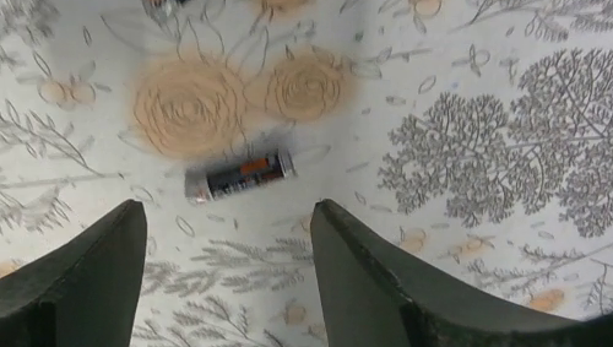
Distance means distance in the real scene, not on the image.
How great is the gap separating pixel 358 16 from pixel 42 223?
14.8 centimetres

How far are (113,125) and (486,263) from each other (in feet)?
0.61

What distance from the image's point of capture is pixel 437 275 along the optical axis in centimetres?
9.3

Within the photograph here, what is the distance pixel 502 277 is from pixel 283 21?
0.18 m

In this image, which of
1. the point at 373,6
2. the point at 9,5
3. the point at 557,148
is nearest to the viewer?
the point at 9,5

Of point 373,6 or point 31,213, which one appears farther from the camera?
point 31,213

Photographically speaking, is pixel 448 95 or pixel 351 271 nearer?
pixel 351 271

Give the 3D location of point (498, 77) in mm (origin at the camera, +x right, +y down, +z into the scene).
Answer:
(68, -35, 202)

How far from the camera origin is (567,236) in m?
0.27

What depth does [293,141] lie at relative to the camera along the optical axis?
0.20 metres

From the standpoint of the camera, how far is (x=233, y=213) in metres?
0.22

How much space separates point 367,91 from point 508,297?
15.4cm

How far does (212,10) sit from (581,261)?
21.9 cm

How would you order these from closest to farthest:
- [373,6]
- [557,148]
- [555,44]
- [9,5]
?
1. [9,5]
2. [373,6]
3. [555,44]
4. [557,148]

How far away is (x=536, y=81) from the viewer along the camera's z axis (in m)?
0.21

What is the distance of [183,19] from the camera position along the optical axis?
0.541 feet

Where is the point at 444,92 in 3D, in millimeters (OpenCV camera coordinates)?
(49, -30, 202)

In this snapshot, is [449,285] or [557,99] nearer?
[449,285]

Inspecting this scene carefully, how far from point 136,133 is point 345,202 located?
0.09 metres

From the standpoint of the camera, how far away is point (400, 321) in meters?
0.07

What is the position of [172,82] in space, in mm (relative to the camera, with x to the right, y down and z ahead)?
(-47, -31, 178)

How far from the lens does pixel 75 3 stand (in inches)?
6.09

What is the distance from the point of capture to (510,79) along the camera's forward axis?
20.3cm
